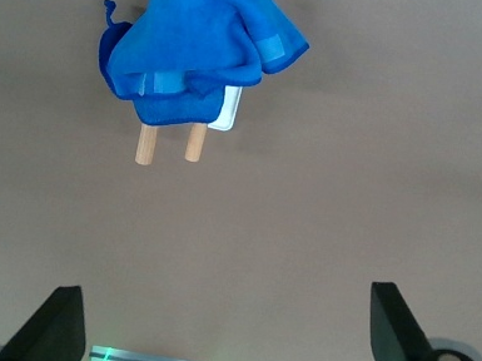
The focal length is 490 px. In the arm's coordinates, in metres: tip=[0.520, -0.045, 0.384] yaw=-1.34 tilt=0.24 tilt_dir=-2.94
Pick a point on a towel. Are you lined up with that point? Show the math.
Towel: at (210, 31)
Spot straight below the gripper: (252, 51)
Gap right in the picture ≈ -0.028 m
Gap up in the picture ≈ 0.049 m
Picture right, in the arm's axes = (cos(yaw), sin(yaw)) = (cos(-1.34), sin(-1.34)) = (0.229, -0.973)
Picture up, in the arm's axes = (-sin(yaw), cos(yaw)) = (0.973, 0.229)
Move = gap right × picture right + gap up × picture up = -0.028 × (0.229, -0.973) + 0.049 × (0.973, 0.229) = (0.041, 0.038) m
Goal = tip + move = (0.520, -0.045) + (0.041, 0.038) = (0.561, -0.007) m
Length of the move = √(0.041² + 0.038²) = 0.056 m
Lined up (within 0.02 m)? 0.056 ≥ 0.02, so no
